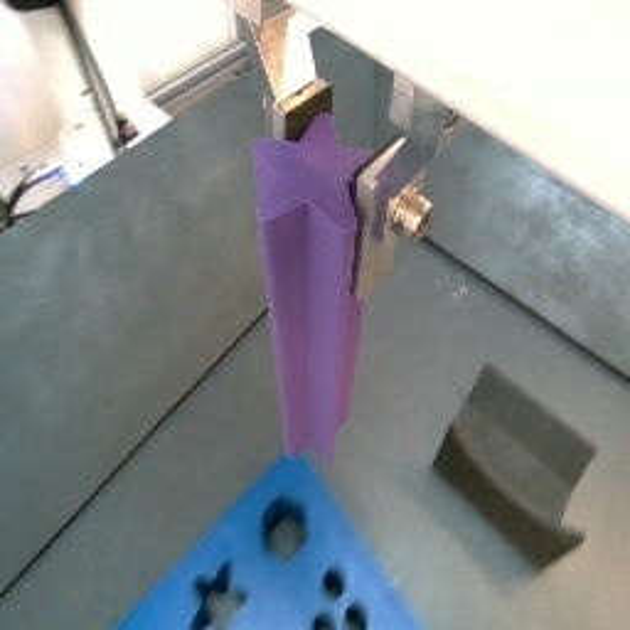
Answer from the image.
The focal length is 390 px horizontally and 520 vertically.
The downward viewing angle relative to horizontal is 51 deg.
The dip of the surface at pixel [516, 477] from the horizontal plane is 2 deg.
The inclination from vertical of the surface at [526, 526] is 0 deg.
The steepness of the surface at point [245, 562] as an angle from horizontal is 1 deg.
